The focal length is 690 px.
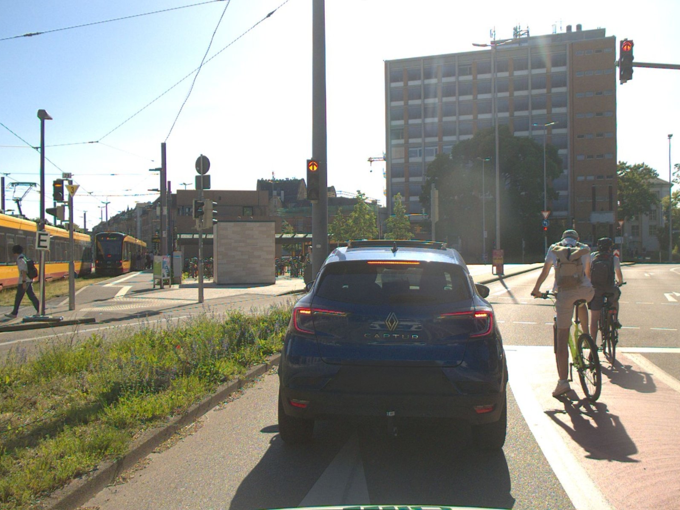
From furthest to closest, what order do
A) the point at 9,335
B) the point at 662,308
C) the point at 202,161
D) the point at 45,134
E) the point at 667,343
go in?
the point at 202,161
the point at 662,308
the point at 45,134
the point at 9,335
the point at 667,343

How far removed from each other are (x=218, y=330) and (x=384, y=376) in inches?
198

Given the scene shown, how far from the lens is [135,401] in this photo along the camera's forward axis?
6114 mm

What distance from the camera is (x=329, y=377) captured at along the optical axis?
4961 millimetres

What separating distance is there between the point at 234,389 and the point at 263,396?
0.33 m

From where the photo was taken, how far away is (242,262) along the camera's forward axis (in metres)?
32.4

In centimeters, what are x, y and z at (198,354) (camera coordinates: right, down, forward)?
(-163, 110, 798)

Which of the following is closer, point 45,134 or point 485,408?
point 485,408

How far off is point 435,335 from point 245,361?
416 centimetres

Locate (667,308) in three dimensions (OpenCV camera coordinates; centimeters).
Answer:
(868, 135, 1793)

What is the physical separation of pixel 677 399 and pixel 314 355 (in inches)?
174

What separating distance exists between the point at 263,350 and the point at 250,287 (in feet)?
64.5

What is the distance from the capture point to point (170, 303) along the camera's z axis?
70.9 ft

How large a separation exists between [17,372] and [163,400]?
1.84m

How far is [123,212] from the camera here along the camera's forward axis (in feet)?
215

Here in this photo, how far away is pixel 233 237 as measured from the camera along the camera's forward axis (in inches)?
1271

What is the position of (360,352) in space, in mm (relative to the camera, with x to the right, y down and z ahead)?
(145, 670, 4924)

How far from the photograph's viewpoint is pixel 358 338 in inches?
195

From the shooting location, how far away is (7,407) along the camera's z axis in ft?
19.9

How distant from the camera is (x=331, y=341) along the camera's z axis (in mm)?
5024

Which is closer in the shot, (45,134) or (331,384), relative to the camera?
(331,384)

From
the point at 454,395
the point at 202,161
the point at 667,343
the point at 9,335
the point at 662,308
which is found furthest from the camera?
the point at 202,161

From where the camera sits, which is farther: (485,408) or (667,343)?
(667,343)
